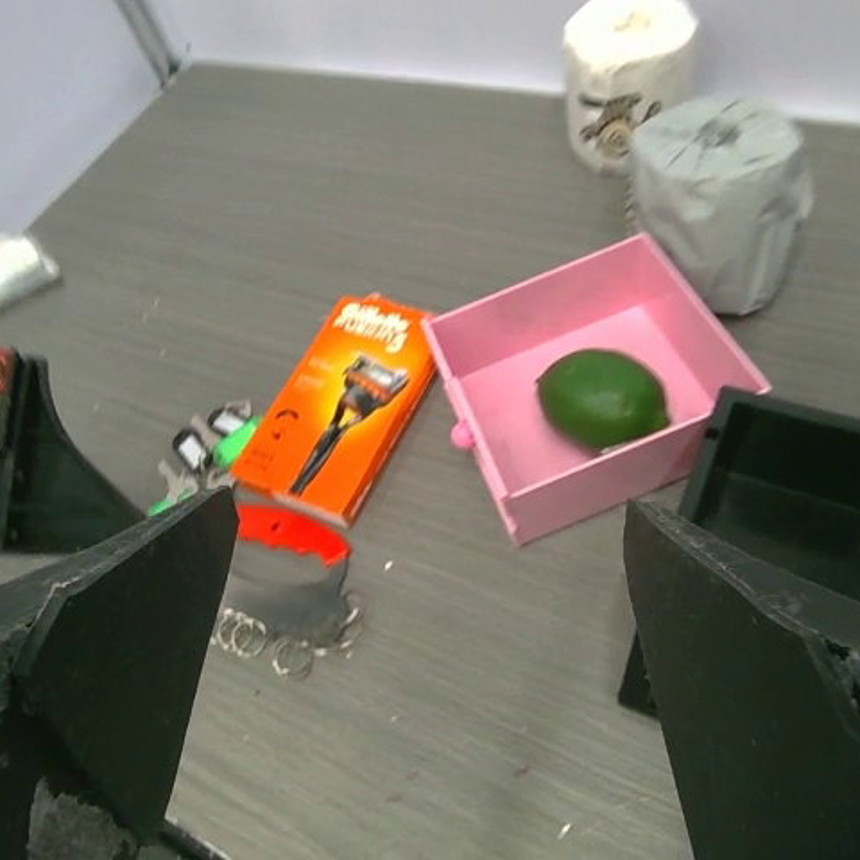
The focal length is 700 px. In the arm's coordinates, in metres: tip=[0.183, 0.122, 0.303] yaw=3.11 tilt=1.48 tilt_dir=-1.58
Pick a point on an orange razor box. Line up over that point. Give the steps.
Orange razor box: at (321, 447)
Going straight down, the gripper lands at: (552, 755)
Offset right in the image ~ -0.142 m
Offset up in the image ~ 0.202 m
Image right, in the arm's axes = (cos(yaw), sin(yaw)) = (cos(3.11), sin(3.11)) = (-1.000, 0.032)
Image up, in the arm's axes = (-sin(yaw), cos(yaw)) = (-0.032, -1.000)
Move = offset right * image right + offset up * image up = -0.142 * (-1.000, 0.032) + 0.202 * (-0.032, -1.000) = (0.136, -0.207) m
New position = tip + move = (0.183, 0.122) + (0.136, -0.207) = (0.319, -0.085) m
Distance to move = sqrt(0.136**2 + (-0.207)**2) = 0.248 m
Lined up before the move (within 0.02 m)? 0.248 >= 0.02, so no
